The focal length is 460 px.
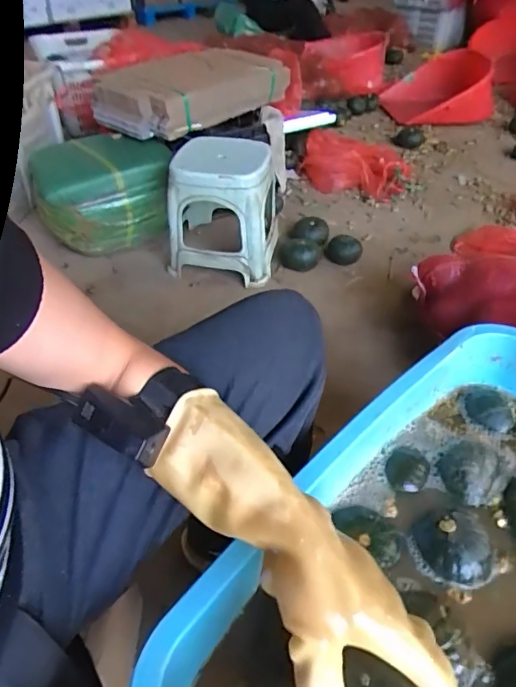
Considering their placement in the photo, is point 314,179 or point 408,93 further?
point 408,93

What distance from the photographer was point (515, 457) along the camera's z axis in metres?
0.56

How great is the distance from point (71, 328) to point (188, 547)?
475 millimetres

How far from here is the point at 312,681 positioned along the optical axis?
10.42 inches

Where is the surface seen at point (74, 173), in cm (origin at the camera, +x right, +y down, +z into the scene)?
(-49.3, -45.8, 124.9)

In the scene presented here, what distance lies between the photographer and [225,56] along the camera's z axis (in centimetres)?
148.0

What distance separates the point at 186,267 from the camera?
1226 millimetres

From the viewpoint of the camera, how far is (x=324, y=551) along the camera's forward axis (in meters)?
0.29

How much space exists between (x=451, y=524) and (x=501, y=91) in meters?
2.51

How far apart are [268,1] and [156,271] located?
6.262ft

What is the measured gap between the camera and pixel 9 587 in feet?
1.02

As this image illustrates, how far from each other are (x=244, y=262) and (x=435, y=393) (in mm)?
679

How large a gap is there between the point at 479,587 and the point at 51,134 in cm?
157.6

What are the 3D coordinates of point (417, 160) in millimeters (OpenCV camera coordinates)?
(608, -697, 1771)

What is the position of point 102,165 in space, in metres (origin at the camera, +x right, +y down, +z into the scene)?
(-0.412, -0.470, 1.229)

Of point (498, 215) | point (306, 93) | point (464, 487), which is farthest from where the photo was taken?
point (306, 93)

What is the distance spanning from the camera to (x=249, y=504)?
1.038 ft

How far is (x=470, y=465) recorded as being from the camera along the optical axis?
1.715 feet

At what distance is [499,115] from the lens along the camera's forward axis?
80.23 inches

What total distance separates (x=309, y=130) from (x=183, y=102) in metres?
0.58

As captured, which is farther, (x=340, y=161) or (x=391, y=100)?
(x=391, y=100)

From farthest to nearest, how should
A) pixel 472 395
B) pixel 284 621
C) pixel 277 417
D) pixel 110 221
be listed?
pixel 110 221, pixel 472 395, pixel 277 417, pixel 284 621

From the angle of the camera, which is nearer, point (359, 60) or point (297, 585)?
point (297, 585)
